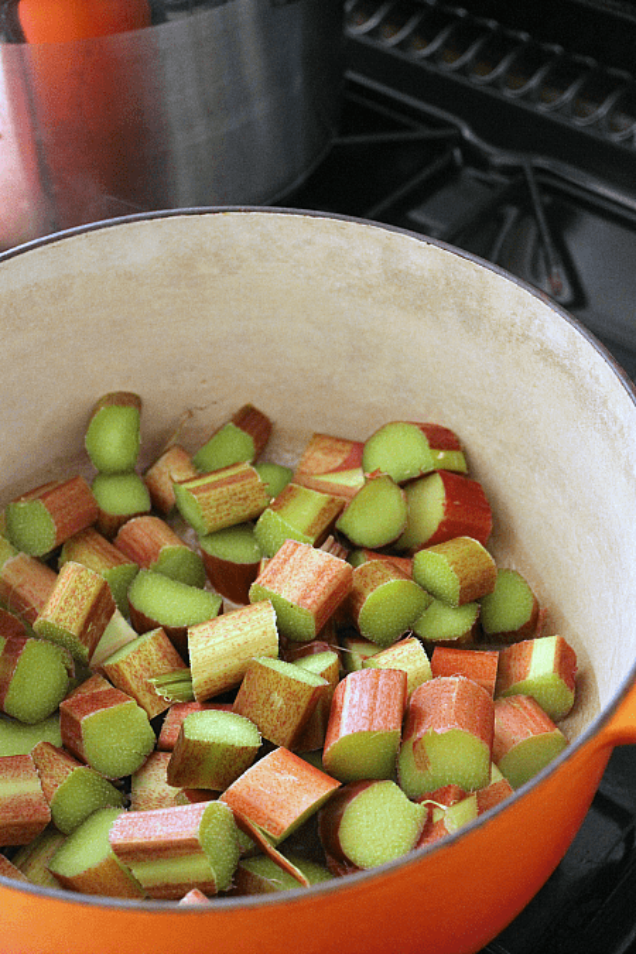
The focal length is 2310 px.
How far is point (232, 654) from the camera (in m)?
0.798
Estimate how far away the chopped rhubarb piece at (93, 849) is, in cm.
75.5
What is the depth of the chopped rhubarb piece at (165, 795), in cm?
78.7
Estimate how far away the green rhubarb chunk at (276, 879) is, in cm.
74.9
